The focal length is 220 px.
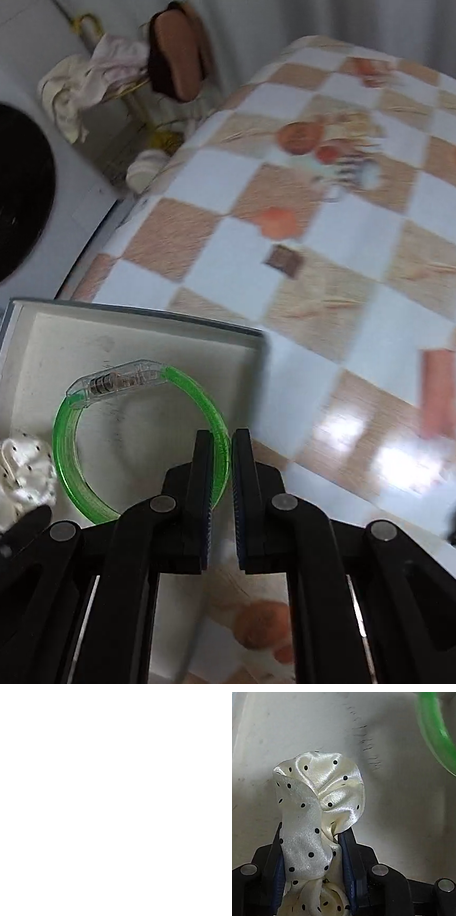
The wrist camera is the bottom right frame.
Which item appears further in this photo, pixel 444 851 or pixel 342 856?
pixel 444 851

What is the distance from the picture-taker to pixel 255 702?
0.170 metres

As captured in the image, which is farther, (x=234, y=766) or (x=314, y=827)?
(x=234, y=766)

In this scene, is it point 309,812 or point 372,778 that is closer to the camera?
point 309,812

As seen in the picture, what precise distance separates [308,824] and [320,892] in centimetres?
3.2

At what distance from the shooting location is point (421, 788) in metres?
0.180

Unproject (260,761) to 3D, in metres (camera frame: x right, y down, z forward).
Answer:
(-0.068, -0.034, 0.166)

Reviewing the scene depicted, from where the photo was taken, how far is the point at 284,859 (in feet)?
0.307

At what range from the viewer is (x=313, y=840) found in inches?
3.79

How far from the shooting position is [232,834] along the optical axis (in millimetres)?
160

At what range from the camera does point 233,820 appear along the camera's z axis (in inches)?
6.32

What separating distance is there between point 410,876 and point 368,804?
0.073 m

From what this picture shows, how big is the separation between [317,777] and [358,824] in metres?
0.065

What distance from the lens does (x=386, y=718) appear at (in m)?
0.182

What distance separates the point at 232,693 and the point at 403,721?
151mm

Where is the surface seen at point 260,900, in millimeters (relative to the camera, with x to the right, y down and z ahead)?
(-28, 35, 68)

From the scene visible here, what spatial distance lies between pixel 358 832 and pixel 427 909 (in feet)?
0.335

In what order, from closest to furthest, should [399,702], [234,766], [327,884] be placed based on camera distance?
1. [327,884]
2. [234,766]
3. [399,702]

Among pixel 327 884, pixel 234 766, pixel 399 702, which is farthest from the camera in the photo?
pixel 399 702

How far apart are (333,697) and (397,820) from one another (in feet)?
0.394

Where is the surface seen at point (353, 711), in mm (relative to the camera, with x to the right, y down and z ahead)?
(9, -80, 178)

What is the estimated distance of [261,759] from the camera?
6.56 inches

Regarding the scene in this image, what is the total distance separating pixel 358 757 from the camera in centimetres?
17.5
